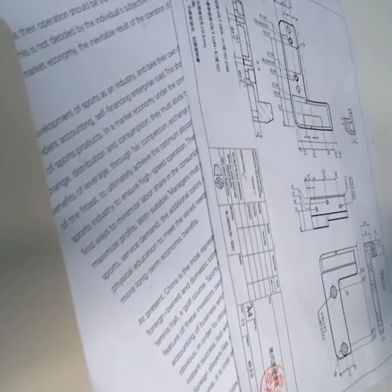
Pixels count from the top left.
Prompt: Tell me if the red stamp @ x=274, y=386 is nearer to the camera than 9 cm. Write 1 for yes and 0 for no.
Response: 0

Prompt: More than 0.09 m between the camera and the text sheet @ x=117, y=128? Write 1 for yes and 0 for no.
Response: 1

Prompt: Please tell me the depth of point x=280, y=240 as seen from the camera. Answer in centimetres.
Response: It's about 23.6 cm away.

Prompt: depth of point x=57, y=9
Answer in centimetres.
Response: Roughly 17.5 cm from the viewpoint.

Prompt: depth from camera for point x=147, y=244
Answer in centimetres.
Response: 17.5 cm from the camera.

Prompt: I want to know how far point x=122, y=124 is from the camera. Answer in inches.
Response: 7.1 in, roughly.

